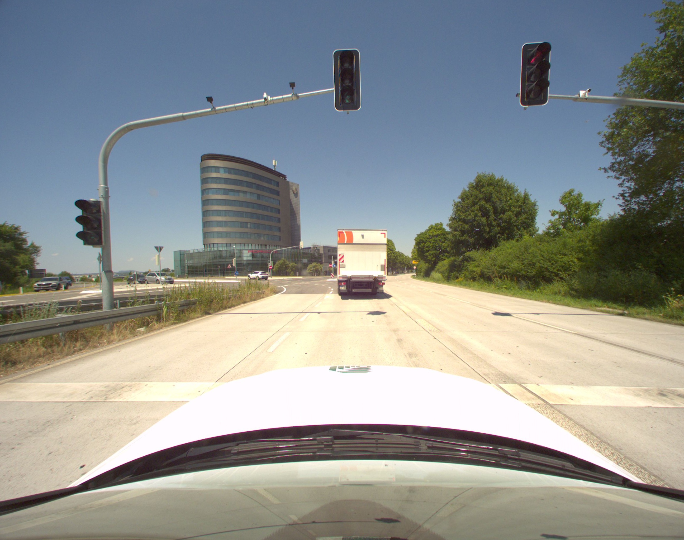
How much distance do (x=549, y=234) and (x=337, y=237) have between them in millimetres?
17712

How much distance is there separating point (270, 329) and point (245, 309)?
4.26m

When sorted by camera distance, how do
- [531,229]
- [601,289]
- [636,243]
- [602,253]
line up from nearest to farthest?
1. [601,289]
2. [636,243]
3. [602,253]
4. [531,229]

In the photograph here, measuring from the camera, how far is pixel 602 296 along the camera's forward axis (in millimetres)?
12427

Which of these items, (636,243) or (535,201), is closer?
(636,243)

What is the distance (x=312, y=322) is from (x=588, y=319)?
28.4 feet

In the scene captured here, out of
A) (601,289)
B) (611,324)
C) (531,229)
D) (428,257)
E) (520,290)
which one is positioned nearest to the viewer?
(611,324)

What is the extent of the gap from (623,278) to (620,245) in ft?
11.0

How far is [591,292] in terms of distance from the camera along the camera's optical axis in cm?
1339

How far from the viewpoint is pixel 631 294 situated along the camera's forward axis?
11.3 meters

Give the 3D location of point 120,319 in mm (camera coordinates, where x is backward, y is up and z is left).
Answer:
(-6331, -1240, 5606)

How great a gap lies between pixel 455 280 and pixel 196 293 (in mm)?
29549

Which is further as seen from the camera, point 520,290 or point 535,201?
point 535,201

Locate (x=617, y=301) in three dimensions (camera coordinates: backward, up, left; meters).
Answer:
(-11.79, -1.51, -12.45)

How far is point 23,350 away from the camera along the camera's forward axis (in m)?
4.78

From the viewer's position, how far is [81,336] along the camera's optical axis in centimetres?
572

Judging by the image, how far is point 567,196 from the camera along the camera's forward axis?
19051 mm

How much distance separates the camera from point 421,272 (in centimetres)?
7141

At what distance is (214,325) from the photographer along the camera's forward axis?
7.34 meters

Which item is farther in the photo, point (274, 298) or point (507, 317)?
point (274, 298)

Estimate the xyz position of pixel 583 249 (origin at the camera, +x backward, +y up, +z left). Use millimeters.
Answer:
(-15693, 1144, -14508)

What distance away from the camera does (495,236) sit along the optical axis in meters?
30.2

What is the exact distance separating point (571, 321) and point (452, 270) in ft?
93.5
